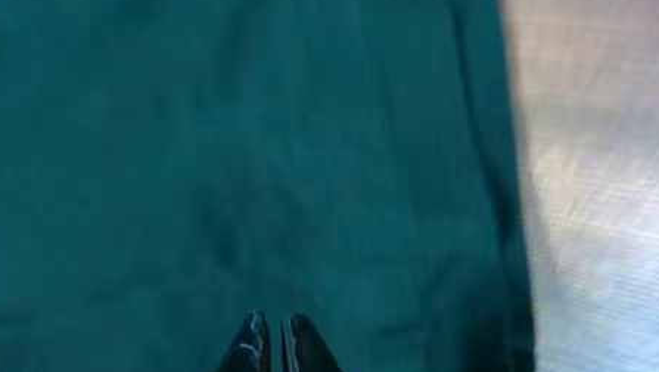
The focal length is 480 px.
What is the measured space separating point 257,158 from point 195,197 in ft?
0.106

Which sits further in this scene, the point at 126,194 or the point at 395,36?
the point at 126,194

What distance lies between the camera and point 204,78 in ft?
0.647

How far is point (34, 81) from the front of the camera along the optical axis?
0.706 ft

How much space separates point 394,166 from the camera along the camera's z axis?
18.4 centimetres

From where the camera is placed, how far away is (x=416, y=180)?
0.183m

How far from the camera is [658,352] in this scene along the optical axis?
0.567 ft

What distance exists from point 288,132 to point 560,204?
4.05 inches

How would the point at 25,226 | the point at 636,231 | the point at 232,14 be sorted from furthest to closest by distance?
the point at 25,226, the point at 232,14, the point at 636,231

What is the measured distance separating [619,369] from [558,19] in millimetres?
122

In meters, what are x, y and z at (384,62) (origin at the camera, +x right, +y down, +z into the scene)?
(0.020, -0.047, 0.183)

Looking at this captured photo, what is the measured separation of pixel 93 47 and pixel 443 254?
0.175 metres

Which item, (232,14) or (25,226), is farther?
(25,226)

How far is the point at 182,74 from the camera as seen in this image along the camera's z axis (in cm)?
19.9

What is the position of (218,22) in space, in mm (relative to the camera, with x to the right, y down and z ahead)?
(-47, -68, 194)

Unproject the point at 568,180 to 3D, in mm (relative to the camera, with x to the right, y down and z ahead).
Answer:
(83, -2, 175)

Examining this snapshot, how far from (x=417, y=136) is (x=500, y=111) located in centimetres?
3.0

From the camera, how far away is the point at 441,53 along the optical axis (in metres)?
0.178

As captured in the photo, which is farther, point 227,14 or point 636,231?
point 227,14

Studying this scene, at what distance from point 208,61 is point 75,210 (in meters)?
0.093

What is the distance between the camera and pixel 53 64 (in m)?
0.212

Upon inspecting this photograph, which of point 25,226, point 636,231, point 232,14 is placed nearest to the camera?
point 636,231

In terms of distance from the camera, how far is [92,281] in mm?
210
